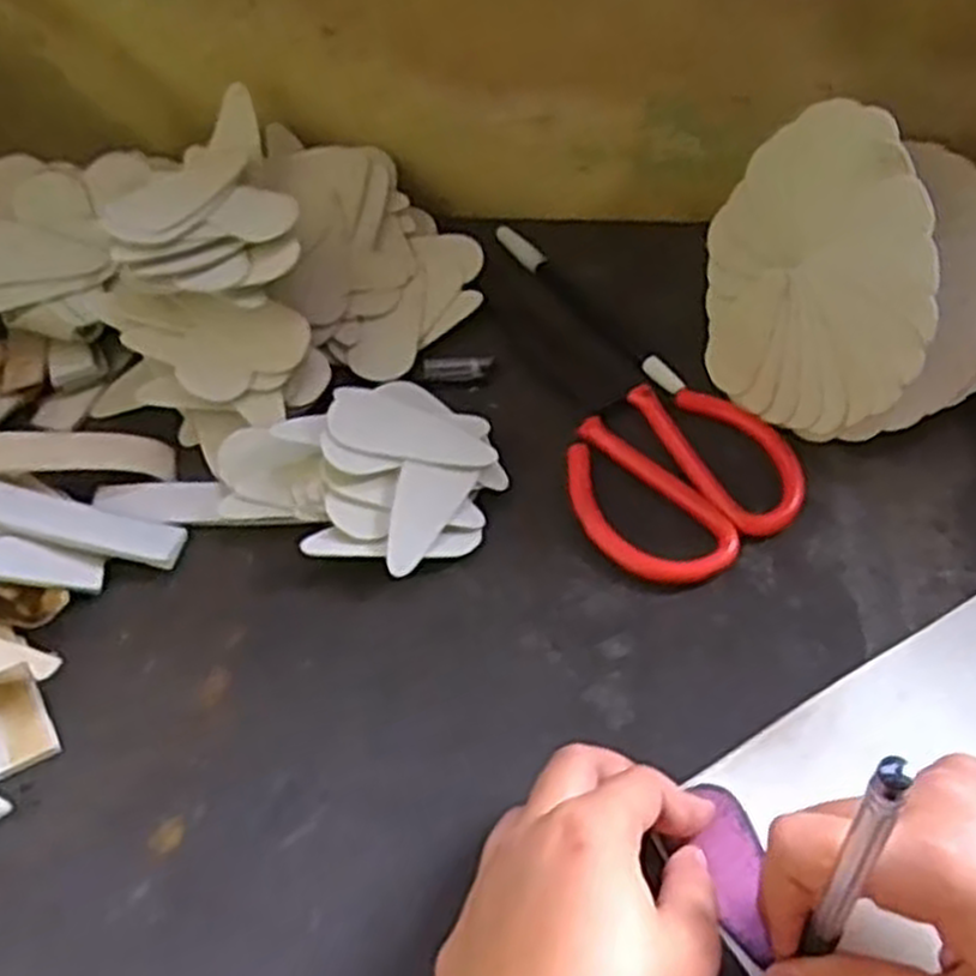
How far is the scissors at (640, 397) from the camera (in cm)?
45.4
